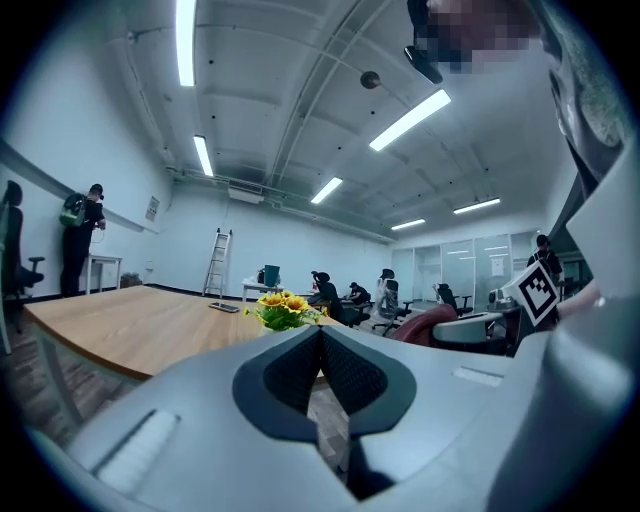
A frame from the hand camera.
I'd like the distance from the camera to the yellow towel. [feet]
I can't spot any yellow towel.
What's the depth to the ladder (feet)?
12.4 feet.
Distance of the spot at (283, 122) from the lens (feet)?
About 7.3 feet from the camera.
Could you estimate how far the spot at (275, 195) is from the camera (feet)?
It's 14.0 feet away.
